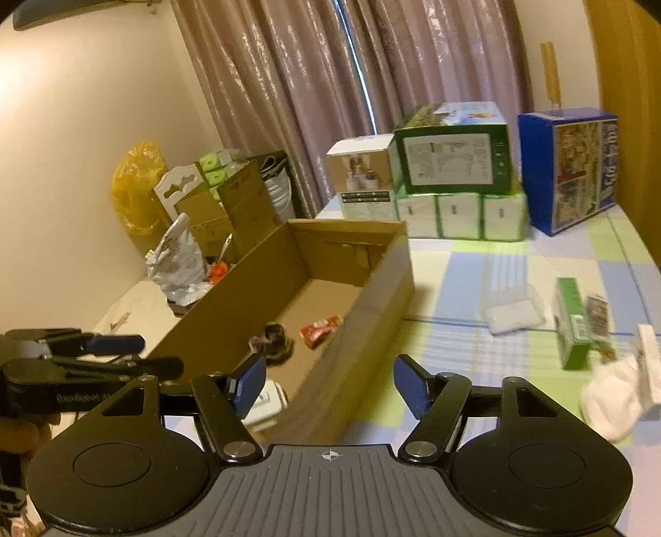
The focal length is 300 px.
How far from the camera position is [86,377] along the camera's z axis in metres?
0.135

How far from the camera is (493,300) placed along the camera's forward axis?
0.427 meters

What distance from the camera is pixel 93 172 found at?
120.2 centimetres

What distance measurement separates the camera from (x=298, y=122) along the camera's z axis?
1.581 m

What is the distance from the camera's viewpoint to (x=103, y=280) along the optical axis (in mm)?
1356

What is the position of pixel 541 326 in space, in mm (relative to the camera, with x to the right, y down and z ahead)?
(301, 58, 361)

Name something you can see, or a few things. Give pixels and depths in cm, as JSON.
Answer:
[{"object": "green carton", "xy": [572, 324], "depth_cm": 28.4}, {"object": "checked tablecloth", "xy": [467, 264], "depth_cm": 50.6}]

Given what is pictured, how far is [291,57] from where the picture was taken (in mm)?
1315

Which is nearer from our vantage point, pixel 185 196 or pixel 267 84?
pixel 185 196

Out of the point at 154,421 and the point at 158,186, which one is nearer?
the point at 154,421

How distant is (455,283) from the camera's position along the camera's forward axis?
0.481m

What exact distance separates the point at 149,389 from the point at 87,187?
172.8cm

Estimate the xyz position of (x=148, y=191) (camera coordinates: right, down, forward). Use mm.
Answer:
(-899, -468, 1303)

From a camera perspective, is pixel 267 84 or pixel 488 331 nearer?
pixel 488 331

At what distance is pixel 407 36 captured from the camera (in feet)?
3.539

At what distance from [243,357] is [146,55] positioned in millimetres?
2018

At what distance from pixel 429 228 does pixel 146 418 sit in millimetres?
595

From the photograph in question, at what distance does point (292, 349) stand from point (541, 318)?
37.9cm
